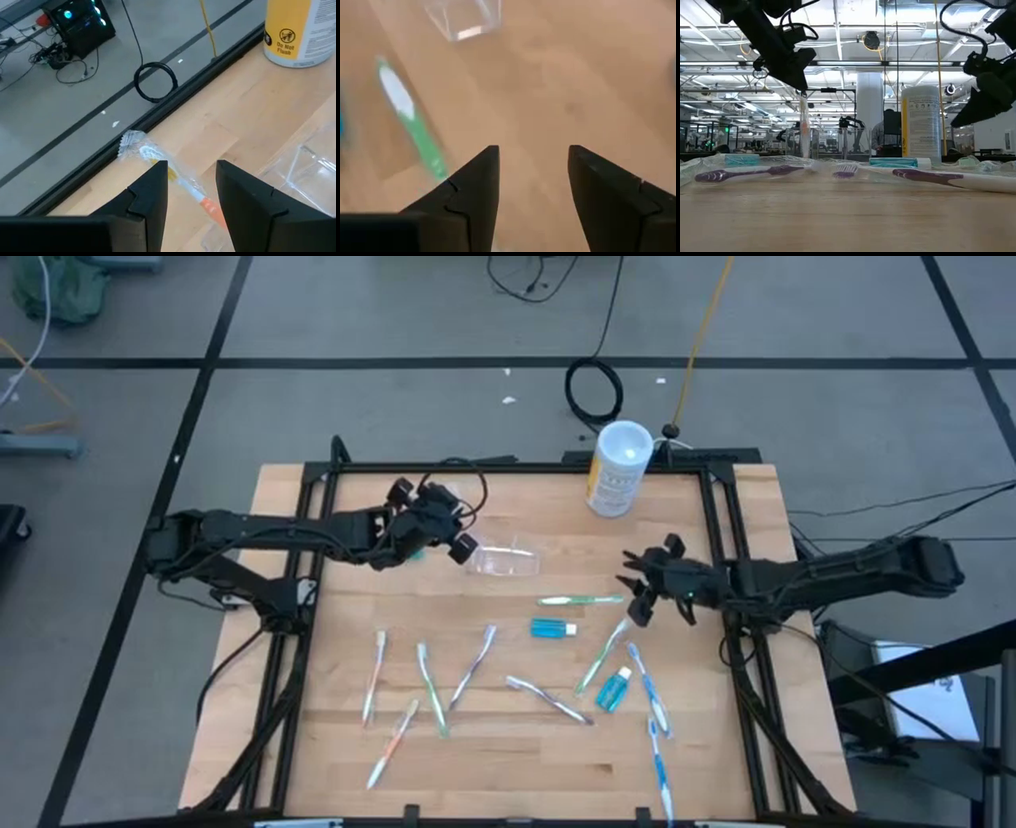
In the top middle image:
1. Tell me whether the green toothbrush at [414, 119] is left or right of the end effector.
left
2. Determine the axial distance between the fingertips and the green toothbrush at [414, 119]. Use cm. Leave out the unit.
9.7
